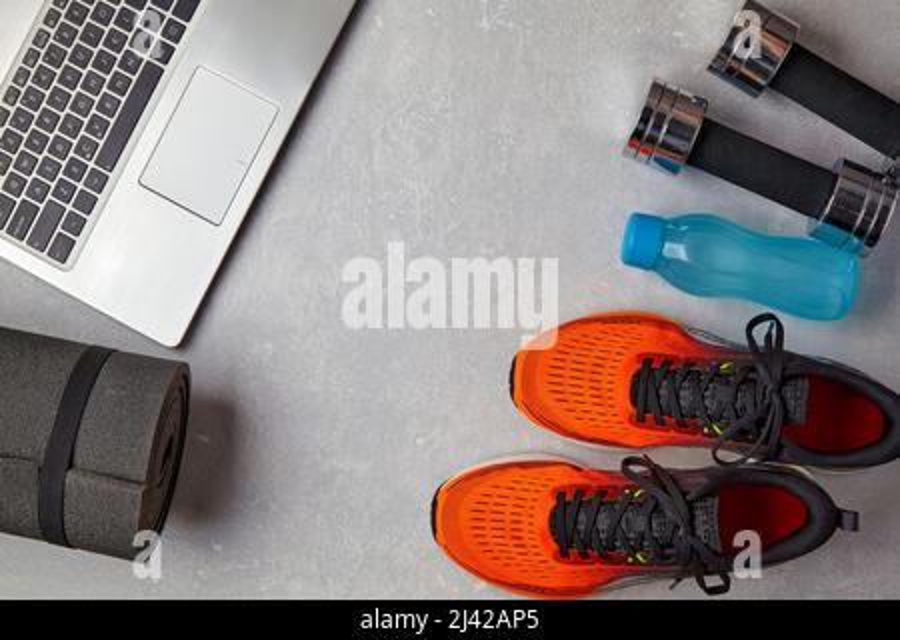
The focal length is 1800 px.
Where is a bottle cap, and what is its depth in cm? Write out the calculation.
Location: (645, 241)
Edge pixels: (637, 267), (651, 217)
Span in pixels = sqrt((651 - 637)^2 + (267 - 217)^2) = 52 px
Physical span: about 3.7 cm
Distance from the camera = focal length * physical span / span in pixels = 1800 * 3.7 / 52 = 128.1 cm
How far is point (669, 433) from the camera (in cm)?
132.9
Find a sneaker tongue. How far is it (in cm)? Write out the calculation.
Location: (743, 397)
Edge pixels: (633, 395), (809, 399)
Span in pixels = sqrt((809 - 633)^2 + (399 - 395)^2) = 176 px
Physical span: about 12.5 cm
Distance from the camera = focal length * physical span / span in pixels = 1800 * 12.5 / 176 = 127.8 cm
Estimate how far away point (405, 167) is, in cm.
133.3
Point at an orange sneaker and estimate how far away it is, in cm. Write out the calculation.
Location: (625, 523)
Edge pixels: (433, 527), (857, 519)
Span in pixels = sqrt((857 - 433)^2 + (527 - 519)^2) = 424 px
Physical span: about 31.0 cm
Distance from the camera = focal length * physical span / span in pixels = 1800 * 31.0 / 424 = 131.6 cm
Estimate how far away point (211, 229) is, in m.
1.29
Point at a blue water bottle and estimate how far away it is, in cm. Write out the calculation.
Location: (745, 265)
Edge pixels: (627, 239), (857, 291)
Span in pixels = sqrt((857 - 627)^2 + (291 - 239)^2) = 236 px
Physical span: about 17.2 cm
Distance from the camera = focal length * physical span / span in pixels = 1800 * 17.2 / 236 = 131.2 cm
